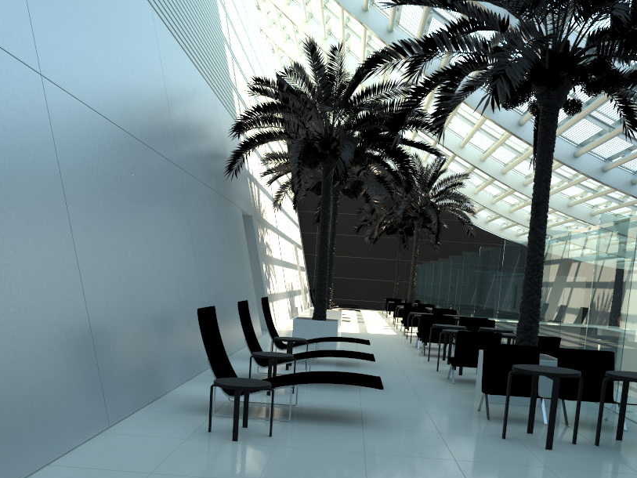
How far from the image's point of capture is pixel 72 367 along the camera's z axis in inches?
228

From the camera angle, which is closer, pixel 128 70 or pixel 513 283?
pixel 128 70

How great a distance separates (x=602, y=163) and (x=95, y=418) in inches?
748

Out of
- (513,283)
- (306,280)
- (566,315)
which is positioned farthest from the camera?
(306,280)

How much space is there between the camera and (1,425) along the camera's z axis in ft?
14.7

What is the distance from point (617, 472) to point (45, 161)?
5.78 meters

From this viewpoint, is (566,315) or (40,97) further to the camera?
(566,315)

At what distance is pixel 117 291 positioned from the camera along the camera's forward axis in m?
7.34

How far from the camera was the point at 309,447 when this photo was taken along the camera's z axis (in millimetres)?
6069

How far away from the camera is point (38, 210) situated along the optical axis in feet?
19.1

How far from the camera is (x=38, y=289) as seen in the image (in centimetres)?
551

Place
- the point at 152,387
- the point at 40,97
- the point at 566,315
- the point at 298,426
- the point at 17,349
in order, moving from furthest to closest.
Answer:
the point at 566,315 → the point at 152,387 → the point at 298,426 → the point at 40,97 → the point at 17,349

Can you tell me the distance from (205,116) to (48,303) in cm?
982

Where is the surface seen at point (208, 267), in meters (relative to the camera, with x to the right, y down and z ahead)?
(-1.97, 0.52, 12.40)

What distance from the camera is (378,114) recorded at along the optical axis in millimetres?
15249

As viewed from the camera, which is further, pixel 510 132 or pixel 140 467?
pixel 510 132

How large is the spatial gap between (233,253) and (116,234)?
774 cm

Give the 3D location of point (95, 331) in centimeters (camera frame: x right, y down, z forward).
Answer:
(-214, 88, 650)

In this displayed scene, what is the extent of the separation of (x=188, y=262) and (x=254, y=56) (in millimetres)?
19404

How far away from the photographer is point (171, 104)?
11876 millimetres

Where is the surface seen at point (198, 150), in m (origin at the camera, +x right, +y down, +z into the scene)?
(-2.27, -1.62, 13.47)

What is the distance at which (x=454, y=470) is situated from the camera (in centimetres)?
557

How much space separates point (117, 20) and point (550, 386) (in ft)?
24.6
